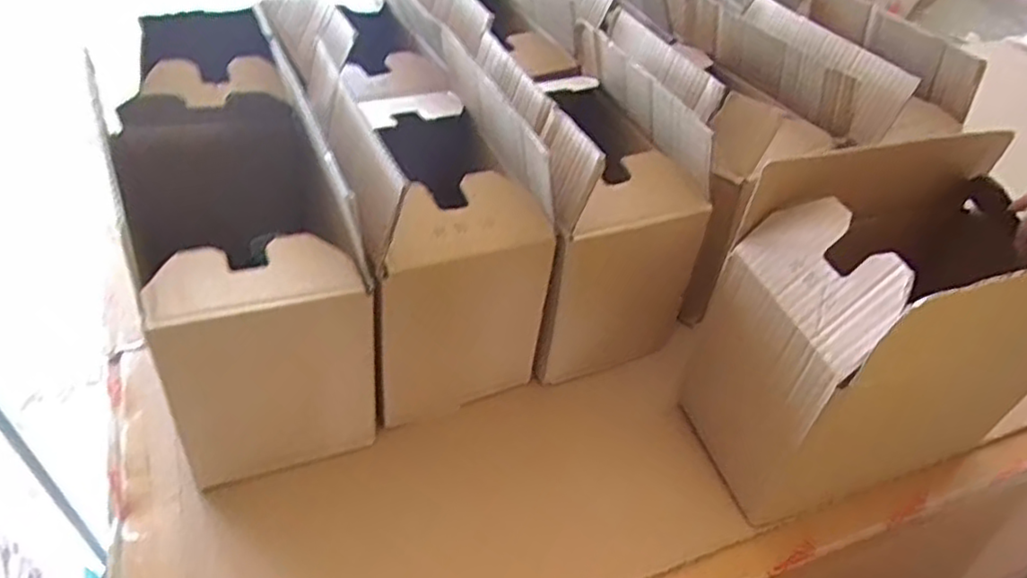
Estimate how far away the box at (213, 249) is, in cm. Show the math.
Endpoints: (185, 12), (293, 467)
Physical span ≈ 36.5 cm
Apparent span = √((293 − 185)² + (467 − 12)²) = 468 px
Focal length ≈ 670 px
Distance = focal length × physical span ÷ apparent span = 670 × 36.5 ÷ 468 = 52.3 cm
